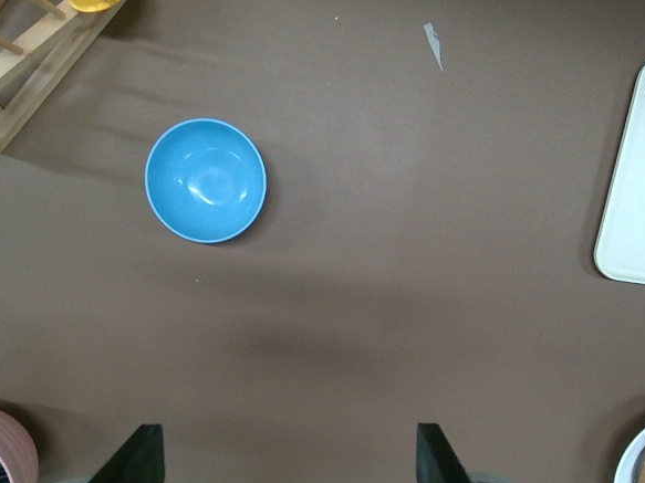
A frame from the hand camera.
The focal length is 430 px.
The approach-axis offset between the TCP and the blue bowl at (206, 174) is 14 inches.
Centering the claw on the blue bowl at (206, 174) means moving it 5 inches to the left and 6 inches up.
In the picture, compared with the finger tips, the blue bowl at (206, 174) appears higher.
